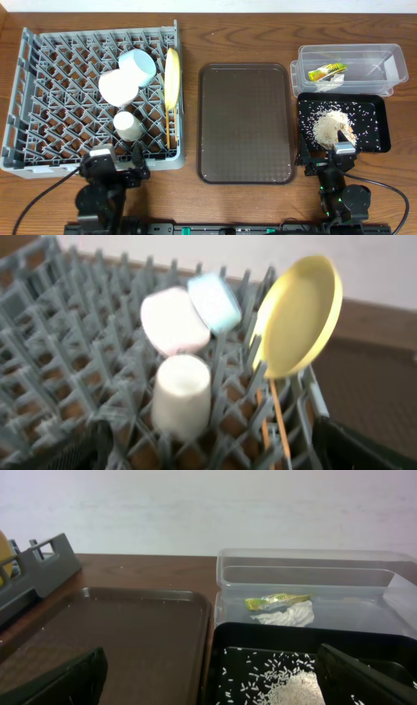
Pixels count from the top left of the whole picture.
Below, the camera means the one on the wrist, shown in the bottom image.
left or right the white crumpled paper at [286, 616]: Right.
